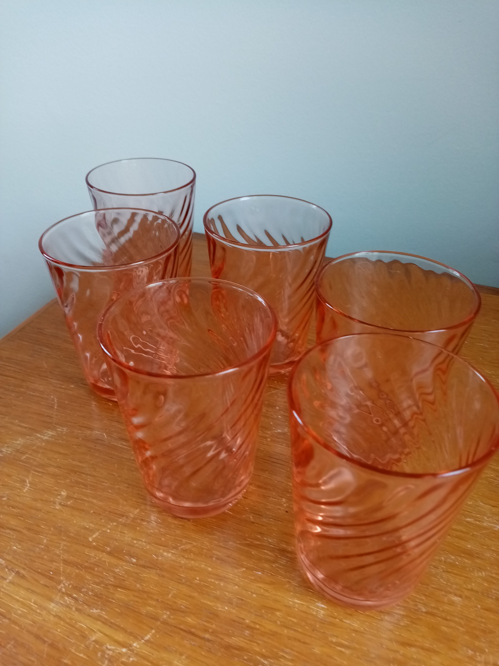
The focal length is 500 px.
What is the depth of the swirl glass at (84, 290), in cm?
30.6
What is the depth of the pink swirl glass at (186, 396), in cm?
24.1
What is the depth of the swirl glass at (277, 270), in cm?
32.7
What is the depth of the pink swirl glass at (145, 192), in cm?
38.5
